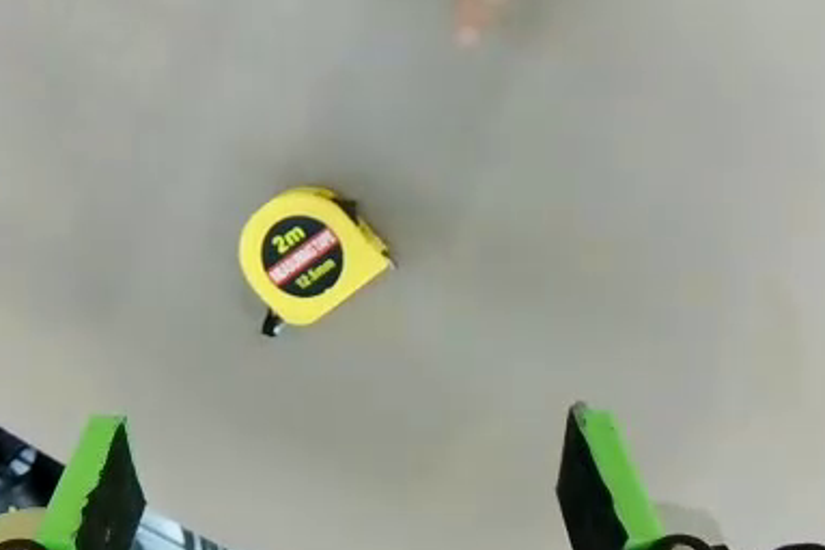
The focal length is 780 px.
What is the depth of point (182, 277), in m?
0.393
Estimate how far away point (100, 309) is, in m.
0.407
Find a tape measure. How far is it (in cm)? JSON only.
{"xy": [306, 249], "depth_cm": 35.5}
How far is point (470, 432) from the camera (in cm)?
38.8
